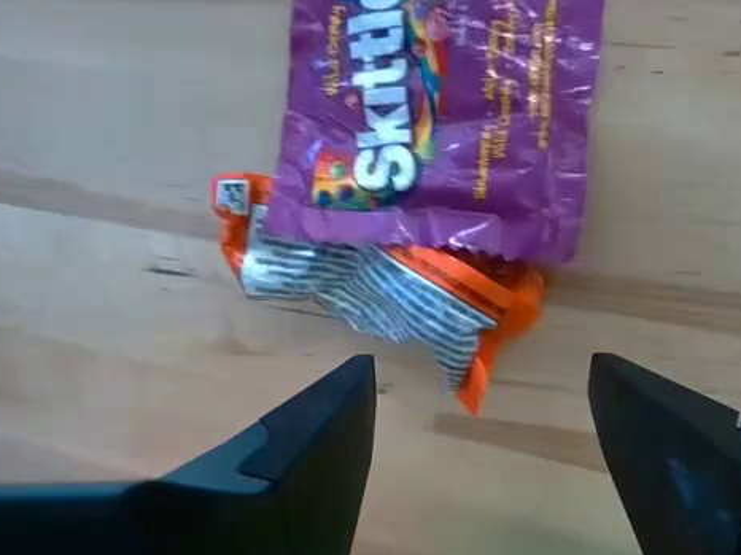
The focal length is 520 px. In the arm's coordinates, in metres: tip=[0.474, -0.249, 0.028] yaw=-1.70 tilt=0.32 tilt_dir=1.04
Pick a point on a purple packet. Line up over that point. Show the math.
Purple packet: at (442, 110)
Where the gripper would land: (503, 363)
Error right in the picture ≈ -0.016 m
Error up in the picture ≈ 0.055 m
Picture right, in the arm's axes = (cos(yaw), sin(yaw)) = (cos(-1.70), sin(-1.70)) = (-0.129, -0.992)
Picture up, in the arm's axes = (-sin(yaw), cos(yaw)) = (0.992, -0.129)
Move = error right × picture right + error up × picture up = -0.016 × (-0.129, -0.992) + 0.055 × (0.992, -0.129) = (0.057, 0.009) m
New position = tip + move = (0.474, -0.249) + (0.057, 0.009) = (0.531, -0.240) m
Distance to move = √(0.057² + 0.009²) = 0.058 m
Lined up before moving (within 0.02 m)? 0.058 ≥ 0.02, so no
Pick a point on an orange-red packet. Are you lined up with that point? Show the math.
Orange-red packet: at (401, 294)
Where the gripper would land: (503, 363)
Error right in the picture ≈ -0.022 m
Error up in the picture ≈ 0.015 m
Picture right, in the arm's axes = (cos(yaw), sin(yaw)) = (cos(-1.70), sin(-1.70)) = (-0.129, -0.992)
Picture up, in the arm's axes = (-sin(yaw), cos(yaw)) = (0.992, -0.129)
Move = error right × picture right + error up × picture up = -0.022 × (-0.129, -0.992) + 0.015 × (0.992, -0.129) = (0.018, 0.020) m
New position = tip + move = (0.474, -0.249) + (0.018, 0.020) = (0.492, -0.229) m
Distance to move = √(0.018² + 0.020²) = 0.027 m
Lined up (within 0.02 m)? 0.027 ≥ 0.02, so no
